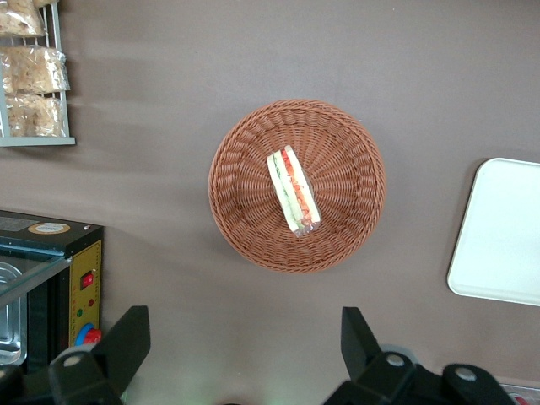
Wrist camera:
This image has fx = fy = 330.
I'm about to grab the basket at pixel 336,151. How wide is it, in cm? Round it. 29 centimetres.
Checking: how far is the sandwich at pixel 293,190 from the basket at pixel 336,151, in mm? 124 millimetres.
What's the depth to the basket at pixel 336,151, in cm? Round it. 57 centimetres.
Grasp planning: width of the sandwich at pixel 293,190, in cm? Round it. 5 centimetres.
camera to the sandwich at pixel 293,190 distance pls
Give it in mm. 501 millimetres.
